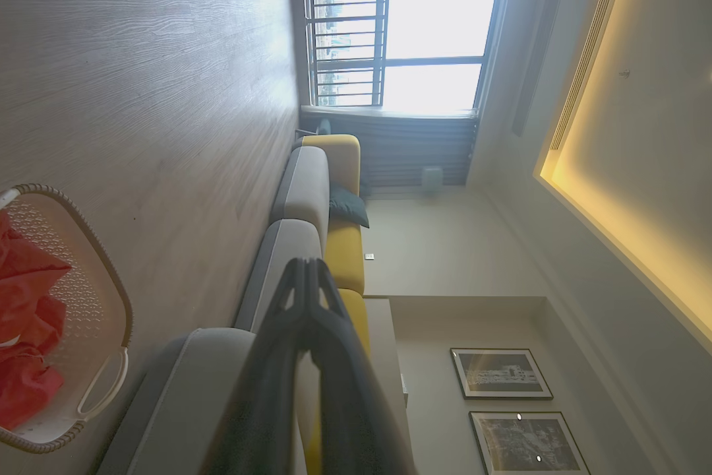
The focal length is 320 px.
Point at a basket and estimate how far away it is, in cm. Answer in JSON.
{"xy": [46, 218], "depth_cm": 41.4}
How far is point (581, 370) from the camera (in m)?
2.042
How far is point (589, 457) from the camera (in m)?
1.771
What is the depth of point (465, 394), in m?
2.115
